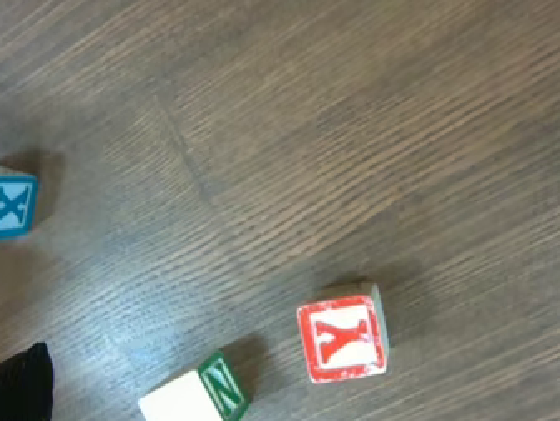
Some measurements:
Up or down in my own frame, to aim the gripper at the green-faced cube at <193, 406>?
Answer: Down
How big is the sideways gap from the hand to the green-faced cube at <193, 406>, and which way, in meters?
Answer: Left: 0.048 m
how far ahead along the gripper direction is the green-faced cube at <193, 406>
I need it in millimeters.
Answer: 88 mm
